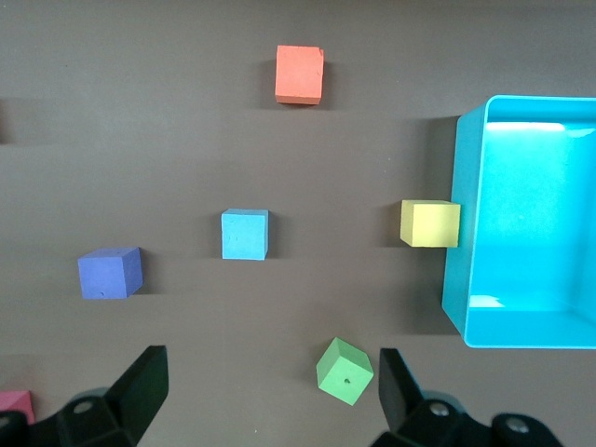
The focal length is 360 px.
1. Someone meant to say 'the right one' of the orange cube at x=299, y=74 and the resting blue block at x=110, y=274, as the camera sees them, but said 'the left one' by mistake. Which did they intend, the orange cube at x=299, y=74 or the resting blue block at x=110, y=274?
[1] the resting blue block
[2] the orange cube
2
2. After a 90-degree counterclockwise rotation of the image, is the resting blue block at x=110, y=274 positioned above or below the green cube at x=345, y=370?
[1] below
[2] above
1
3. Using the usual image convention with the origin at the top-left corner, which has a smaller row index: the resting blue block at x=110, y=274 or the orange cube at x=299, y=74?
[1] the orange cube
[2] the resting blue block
1
